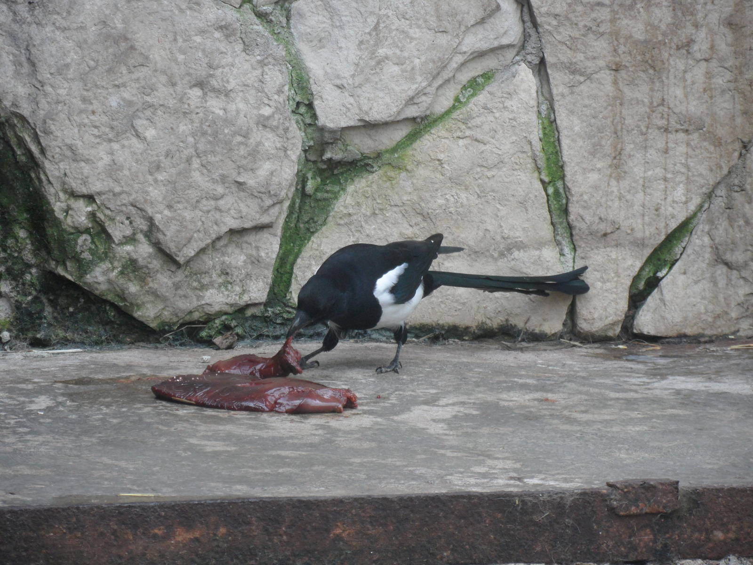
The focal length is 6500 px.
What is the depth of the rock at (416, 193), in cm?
830.3
